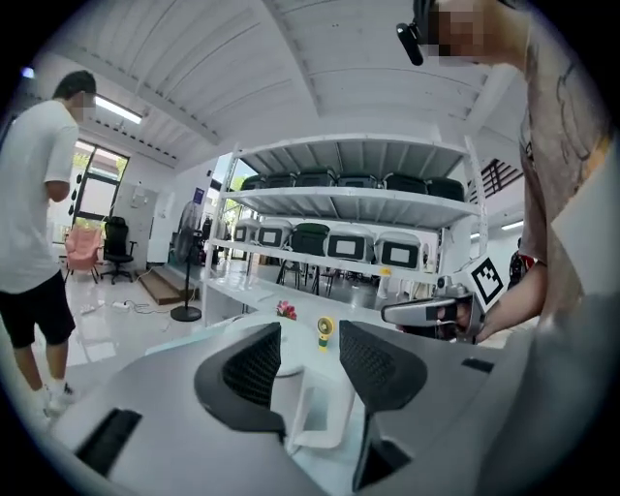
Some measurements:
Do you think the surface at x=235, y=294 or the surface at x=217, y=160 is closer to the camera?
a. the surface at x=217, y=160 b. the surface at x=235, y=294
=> b.
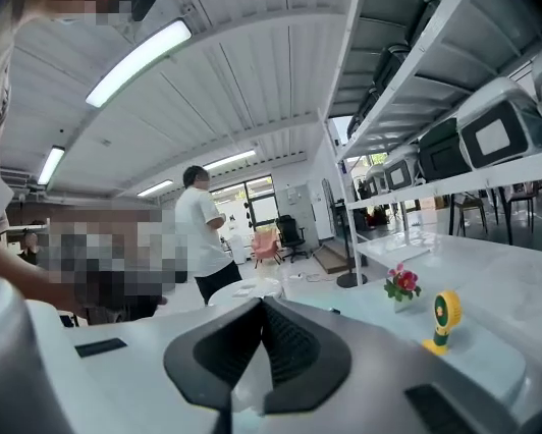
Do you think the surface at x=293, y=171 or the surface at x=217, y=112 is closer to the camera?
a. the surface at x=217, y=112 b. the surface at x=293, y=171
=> a.
